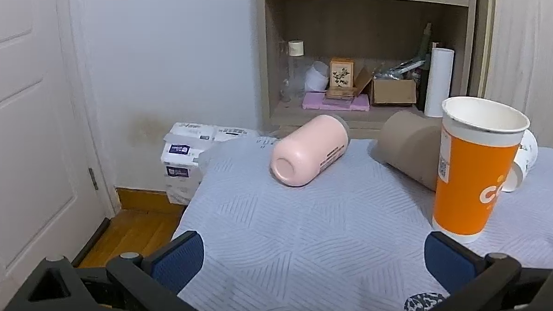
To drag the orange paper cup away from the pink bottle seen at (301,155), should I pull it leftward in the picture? No.
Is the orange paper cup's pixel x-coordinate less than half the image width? No.
